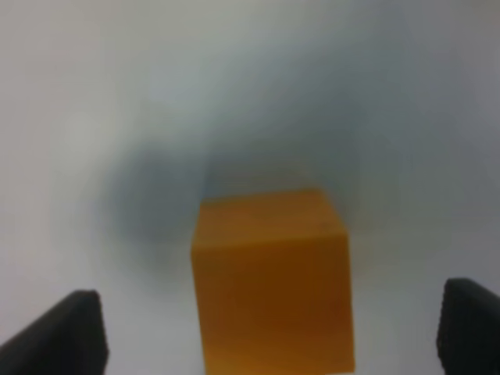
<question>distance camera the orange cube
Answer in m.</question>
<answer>0.121</answer>
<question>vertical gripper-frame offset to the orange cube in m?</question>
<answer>up 0.006</answer>
